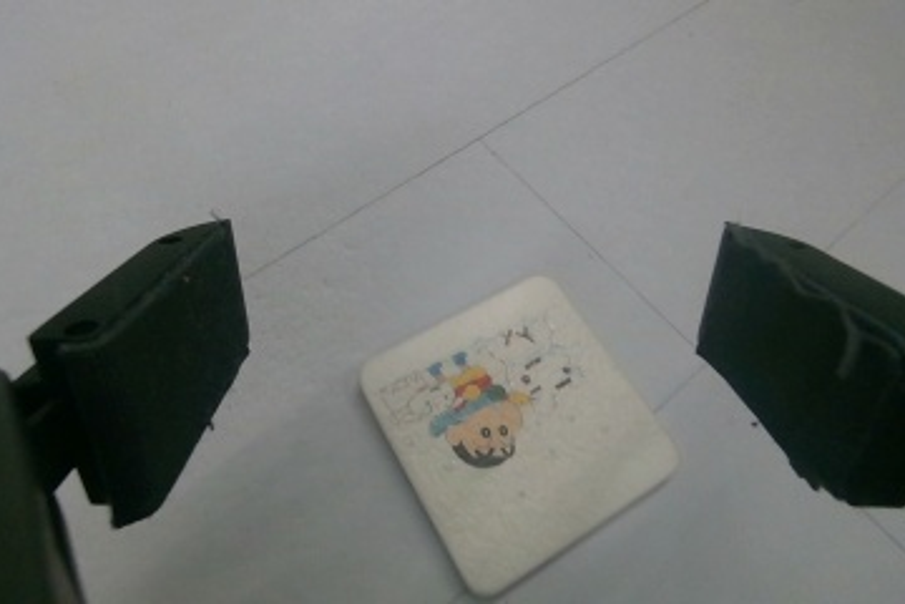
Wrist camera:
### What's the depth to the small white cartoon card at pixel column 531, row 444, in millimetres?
128

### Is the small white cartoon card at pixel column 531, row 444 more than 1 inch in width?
Yes

